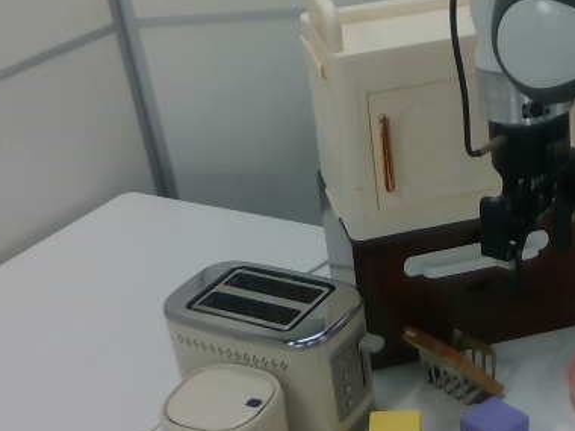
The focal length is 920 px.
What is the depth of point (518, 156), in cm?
84.9
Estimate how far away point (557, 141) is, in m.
0.847
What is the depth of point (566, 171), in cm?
93.3
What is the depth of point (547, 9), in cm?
65.8
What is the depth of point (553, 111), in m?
0.821
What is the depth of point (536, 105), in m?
0.813
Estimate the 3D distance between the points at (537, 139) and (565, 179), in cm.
12.2
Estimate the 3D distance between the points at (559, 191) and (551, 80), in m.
0.230
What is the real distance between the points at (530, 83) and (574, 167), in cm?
24.7
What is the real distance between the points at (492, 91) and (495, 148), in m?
0.063
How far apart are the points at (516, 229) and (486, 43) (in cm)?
17.9
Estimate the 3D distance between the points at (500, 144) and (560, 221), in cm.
14.1
